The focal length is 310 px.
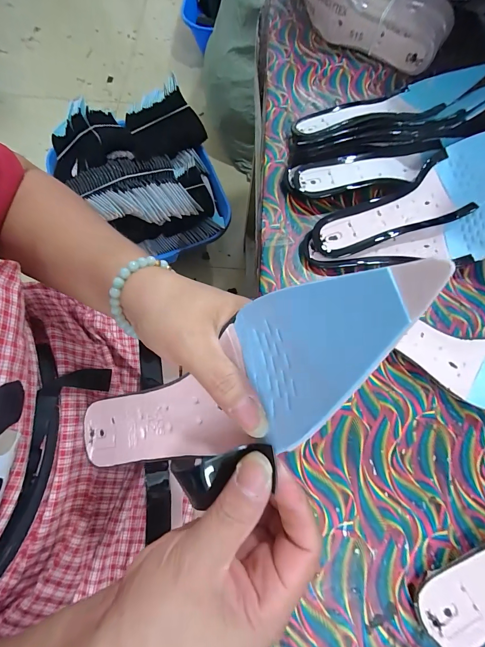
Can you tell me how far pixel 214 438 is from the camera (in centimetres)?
19.1

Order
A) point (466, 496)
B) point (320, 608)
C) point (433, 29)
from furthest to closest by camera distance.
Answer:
point (433, 29) → point (466, 496) → point (320, 608)

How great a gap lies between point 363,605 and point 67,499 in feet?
0.89

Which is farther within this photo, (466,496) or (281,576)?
(466,496)

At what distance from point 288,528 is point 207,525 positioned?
41 millimetres

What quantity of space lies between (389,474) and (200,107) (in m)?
1.65

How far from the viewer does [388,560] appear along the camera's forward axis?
27.5 cm

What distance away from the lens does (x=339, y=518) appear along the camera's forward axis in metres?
0.28

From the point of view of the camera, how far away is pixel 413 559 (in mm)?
276

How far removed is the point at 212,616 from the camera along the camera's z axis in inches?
5.70

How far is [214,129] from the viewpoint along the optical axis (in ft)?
4.03

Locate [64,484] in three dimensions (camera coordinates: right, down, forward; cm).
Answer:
(-16.6, 14.8, 28.2)

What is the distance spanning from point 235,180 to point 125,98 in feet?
2.25

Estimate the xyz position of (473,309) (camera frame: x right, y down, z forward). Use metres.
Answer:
(0.251, -0.017, 0.349)

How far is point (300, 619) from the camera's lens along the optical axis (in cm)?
25.8

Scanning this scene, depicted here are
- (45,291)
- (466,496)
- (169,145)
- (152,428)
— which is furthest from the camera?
(169,145)

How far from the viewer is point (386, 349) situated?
113 mm

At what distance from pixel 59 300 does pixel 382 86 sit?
1.824ft

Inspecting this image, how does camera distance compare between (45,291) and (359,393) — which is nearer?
(359,393)

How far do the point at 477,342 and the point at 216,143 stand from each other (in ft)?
4.12

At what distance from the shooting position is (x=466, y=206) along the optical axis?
355 millimetres

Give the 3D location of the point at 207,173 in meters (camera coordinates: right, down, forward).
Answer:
(-0.127, -0.523, 1.045)
